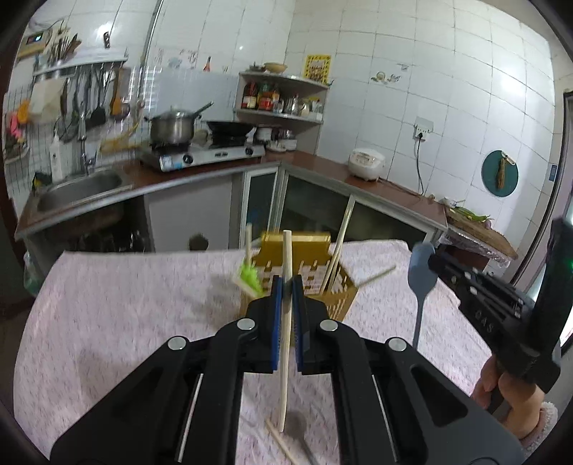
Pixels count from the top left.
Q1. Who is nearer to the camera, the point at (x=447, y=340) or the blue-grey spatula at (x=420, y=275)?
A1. blue-grey spatula at (x=420, y=275)

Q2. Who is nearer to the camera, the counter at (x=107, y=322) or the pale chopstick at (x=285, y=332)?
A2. pale chopstick

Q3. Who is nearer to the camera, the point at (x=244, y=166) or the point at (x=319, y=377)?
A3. point at (x=319, y=377)

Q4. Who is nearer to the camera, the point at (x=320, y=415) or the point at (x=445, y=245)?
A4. point at (x=320, y=415)

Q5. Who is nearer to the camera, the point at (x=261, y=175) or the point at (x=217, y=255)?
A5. point at (x=217, y=255)

